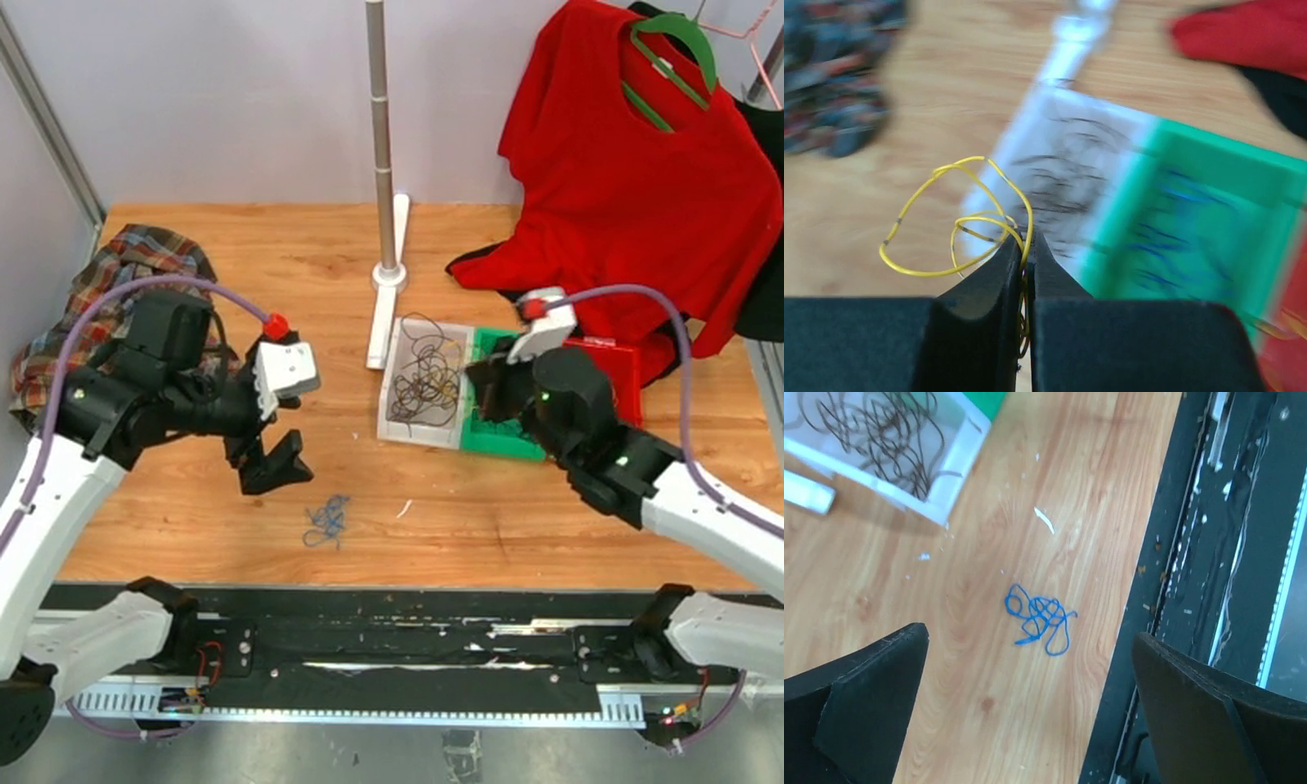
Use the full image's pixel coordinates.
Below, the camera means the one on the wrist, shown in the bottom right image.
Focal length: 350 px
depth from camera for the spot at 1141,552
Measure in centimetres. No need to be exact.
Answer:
40 cm
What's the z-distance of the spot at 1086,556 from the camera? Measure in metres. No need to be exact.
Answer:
0.39 m
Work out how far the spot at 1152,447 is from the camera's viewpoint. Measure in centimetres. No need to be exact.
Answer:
40 cm
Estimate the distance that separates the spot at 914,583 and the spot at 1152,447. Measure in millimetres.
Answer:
304 mm
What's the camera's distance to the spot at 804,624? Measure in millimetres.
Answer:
367 mm
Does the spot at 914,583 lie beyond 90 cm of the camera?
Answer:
No
